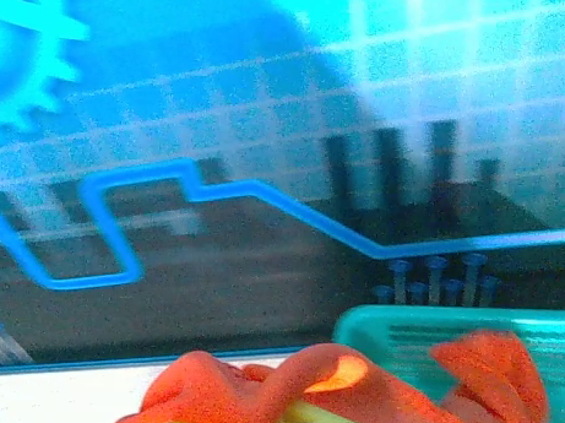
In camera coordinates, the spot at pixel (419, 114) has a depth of 15.2 inches.
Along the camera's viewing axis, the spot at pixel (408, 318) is 18.9 inches out.
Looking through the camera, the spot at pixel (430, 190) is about 17.2 inches away.
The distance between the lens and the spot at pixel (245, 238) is 19.1 inches.
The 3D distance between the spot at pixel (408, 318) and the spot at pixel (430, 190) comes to 5.2 inches.
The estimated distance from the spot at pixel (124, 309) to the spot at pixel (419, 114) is 15.8 inches.
